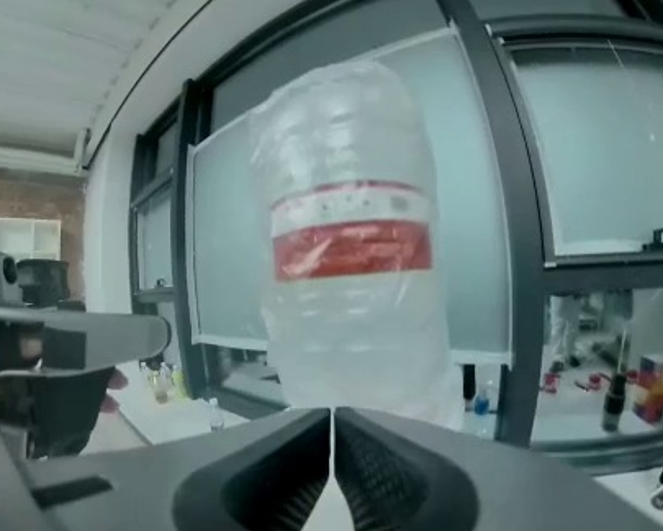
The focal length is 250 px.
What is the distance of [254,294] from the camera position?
1.138 metres

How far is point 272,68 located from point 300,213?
147.7 cm

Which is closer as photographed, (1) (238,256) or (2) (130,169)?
(1) (238,256)

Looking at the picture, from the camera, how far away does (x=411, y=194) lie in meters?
0.256

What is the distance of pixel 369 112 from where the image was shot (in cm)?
25.4

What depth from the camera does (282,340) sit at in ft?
0.919

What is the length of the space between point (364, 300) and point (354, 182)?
0.120 meters

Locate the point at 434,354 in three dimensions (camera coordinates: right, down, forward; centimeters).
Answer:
(11.9, 10.1, 26.0)

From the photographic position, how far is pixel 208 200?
4.363ft

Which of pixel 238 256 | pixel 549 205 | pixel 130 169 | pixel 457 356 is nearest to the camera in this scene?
pixel 549 205

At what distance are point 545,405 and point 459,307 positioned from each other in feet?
2.113

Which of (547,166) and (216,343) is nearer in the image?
(547,166)

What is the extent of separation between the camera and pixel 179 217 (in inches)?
53.80

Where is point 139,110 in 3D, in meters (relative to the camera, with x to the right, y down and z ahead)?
(-1.581, -1.328, 1.594)

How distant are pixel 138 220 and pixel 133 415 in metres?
1.565

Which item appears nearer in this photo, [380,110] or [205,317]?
[380,110]

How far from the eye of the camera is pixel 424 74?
761 mm

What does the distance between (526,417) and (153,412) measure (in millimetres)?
1806

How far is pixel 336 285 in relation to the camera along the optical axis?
0.246 meters

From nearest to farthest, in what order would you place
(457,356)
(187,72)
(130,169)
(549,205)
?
(549,205) < (457,356) < (187,72) < (130,169)

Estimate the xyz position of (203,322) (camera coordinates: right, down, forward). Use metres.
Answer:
(-0.769, 0.331, 1.360)

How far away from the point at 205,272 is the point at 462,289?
1.297 metres

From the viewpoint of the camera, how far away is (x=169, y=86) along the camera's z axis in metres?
1.434
